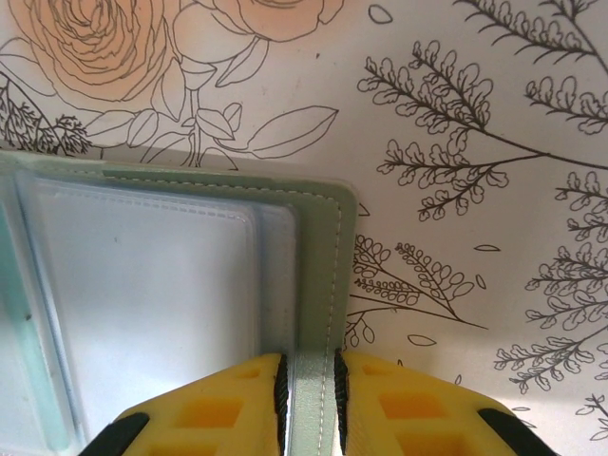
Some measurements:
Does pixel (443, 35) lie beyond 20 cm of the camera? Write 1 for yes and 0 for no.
0
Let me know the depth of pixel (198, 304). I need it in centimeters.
It's roughly 9.1 cm from the lens.
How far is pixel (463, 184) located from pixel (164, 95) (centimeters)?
Roughly 6.6 cm in a straight line.
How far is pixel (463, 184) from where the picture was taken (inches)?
Roughly 2.9 in from the viewpoint.
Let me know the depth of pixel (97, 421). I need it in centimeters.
Roughly 11.3 cm from the viewpoint.
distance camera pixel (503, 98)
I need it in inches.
The depth is 2.7 in.
